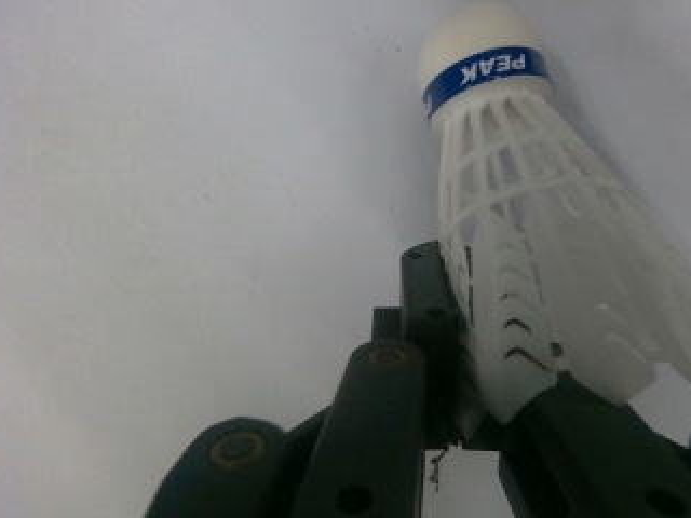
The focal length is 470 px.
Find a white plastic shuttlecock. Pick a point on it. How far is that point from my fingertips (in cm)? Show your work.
Where the fingertips would meet: pixel (431, 286), depth: about 11.2 cm
White plastic shuttlecock: pixel (584, 296), depth: about 6.7 cm
Forward = object depth - fingertip depth = 6.7 - 11.2 = -4.5 cm
Right of the fingertips: about 1.8 cm
Down from the fingertips: about -0.1 cm
Total distance = sqrt(forward^2 + right^2 + down^2) = sqrt((-4.5)^2 + 1.8^2 + (-0.1)^2) = 4.8 cm
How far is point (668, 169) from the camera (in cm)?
12.1
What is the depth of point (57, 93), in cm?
12.2
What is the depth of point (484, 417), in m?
0.07
